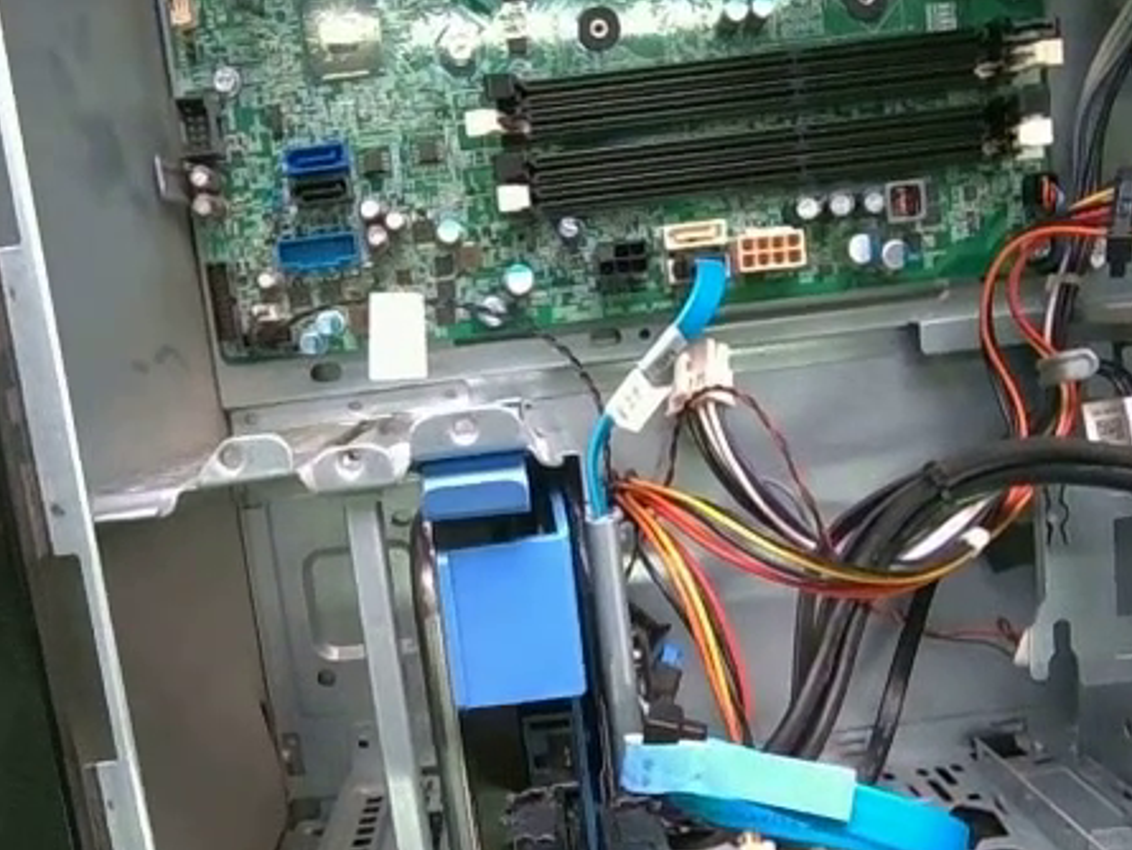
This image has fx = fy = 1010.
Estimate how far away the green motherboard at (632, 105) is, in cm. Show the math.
Physical size ≈ 23.5 cm
Endpoints: (179, 105), (1044, 105)
Size in the image = 1044 - 179 = 865 px
Depth = focal length · physical size / size in the image = 1010 · 23.5 / 865 = 27.4 cm
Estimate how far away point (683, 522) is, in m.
0.24
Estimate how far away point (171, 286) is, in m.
0.27
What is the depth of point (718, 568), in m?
0.31
